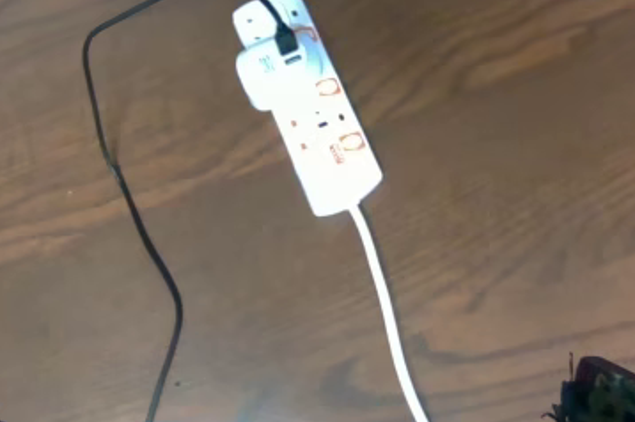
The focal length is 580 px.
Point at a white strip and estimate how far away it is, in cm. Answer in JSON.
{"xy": [355, 211], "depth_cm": 49.0}
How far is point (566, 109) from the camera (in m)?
0.494
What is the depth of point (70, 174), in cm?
53.8
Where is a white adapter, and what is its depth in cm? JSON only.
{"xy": [291, 82], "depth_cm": 47.3}
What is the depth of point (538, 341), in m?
0.458
